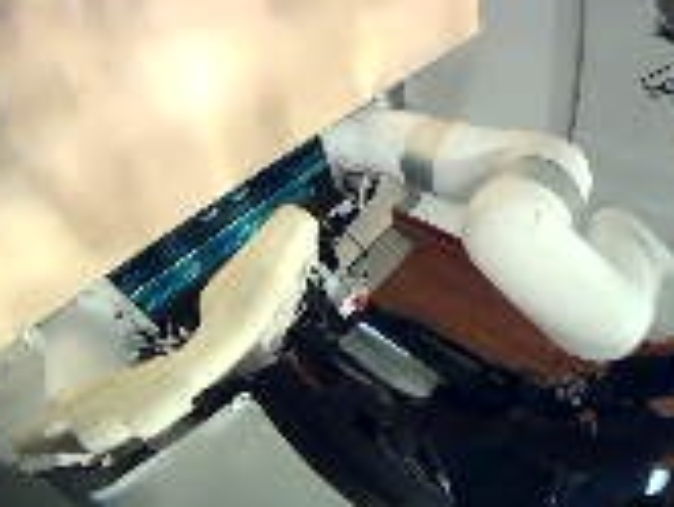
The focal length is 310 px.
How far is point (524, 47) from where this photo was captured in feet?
2.621

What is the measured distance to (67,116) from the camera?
0.180 metres

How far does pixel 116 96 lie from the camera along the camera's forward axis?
7.74 inches

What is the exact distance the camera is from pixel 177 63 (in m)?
0.212

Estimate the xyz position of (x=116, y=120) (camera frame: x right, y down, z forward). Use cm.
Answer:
(-18.7, -9.4, 20.8)

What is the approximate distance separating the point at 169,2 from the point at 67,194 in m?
0.187

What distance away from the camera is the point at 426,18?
14.65 inches

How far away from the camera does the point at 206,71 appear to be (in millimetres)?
232

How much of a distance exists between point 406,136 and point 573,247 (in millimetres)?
229

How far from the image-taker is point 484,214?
0.765 feet

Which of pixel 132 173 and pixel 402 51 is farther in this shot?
pixel 402 51

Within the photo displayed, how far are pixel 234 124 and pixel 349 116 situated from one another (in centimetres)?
18.6

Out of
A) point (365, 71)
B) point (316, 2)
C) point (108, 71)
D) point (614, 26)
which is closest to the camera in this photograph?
point (108, 71)

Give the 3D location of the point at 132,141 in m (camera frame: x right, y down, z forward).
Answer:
(-0.179, -0.083, 0.227)

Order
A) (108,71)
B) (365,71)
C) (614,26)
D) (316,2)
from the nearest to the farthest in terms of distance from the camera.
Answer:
(108,71), (316,2), (365,71), (614,26)

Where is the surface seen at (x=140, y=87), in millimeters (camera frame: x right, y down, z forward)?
(-168, -123, 205)

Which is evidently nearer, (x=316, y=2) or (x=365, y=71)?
(x=316, y=2)

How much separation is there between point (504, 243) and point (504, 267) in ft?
0.065

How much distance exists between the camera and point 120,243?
0.888 feet

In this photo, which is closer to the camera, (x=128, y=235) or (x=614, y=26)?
(x=128, y=235)

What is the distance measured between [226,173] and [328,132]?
0.587 ft

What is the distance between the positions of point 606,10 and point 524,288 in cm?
99.0

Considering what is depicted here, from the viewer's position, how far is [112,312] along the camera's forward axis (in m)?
0.326
